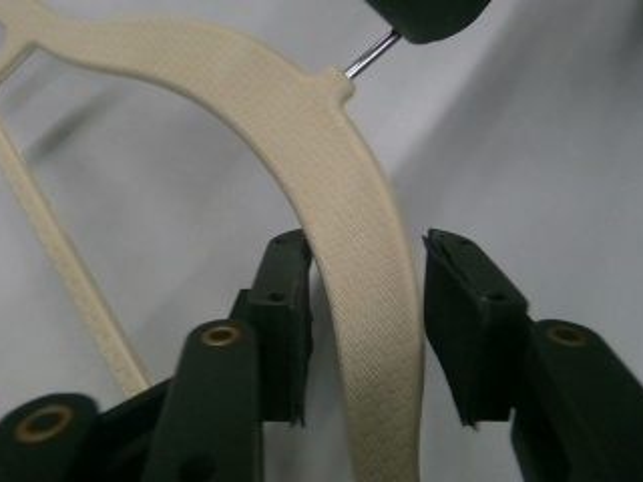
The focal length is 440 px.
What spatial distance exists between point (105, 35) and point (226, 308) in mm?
74

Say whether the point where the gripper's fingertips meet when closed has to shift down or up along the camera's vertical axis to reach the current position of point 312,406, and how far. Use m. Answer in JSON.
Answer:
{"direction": "down", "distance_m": 0.034}

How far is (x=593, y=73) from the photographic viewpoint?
16.2 cm

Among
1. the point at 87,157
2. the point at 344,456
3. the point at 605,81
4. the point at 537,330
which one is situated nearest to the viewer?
the point at 537,330

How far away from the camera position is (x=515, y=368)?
7.3 centimetres

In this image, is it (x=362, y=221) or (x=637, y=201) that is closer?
(x=362, y=221)

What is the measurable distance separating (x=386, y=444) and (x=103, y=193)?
10.8cm

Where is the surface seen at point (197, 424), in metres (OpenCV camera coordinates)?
(-0.014, 0.021, 0.050)

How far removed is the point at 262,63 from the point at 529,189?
0.096 m

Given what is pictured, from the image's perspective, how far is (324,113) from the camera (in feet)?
0.283

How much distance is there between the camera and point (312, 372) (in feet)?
0.350

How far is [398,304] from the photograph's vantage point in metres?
0.078

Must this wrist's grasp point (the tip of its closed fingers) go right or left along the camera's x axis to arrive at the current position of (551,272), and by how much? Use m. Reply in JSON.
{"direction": "right", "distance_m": 0.058}

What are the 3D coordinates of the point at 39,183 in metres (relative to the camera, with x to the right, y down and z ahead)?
(-0.086, -0.017, 0.132)

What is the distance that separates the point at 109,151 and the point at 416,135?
0.100 meters

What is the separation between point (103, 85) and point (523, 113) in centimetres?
14.6

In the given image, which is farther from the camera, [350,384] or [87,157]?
[87,157]

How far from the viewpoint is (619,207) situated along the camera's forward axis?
0.139 metres

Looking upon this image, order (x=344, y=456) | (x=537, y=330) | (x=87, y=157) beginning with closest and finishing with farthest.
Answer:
(x=537, y=330) → (x=344, y=456) → (x=87, y=157)

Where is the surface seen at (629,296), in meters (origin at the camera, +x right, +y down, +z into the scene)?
(0.091, 0.016, 0.127)

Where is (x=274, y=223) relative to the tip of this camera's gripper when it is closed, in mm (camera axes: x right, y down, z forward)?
(-24, -13, 17)

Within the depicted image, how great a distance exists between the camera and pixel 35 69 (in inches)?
5.88

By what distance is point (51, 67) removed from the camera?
0.150m

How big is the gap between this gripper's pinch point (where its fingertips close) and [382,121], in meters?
0.060

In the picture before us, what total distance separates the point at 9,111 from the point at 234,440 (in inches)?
5.76

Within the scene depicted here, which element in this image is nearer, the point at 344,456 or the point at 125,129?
the point at 344,456

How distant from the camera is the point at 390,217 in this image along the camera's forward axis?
0.084 meters
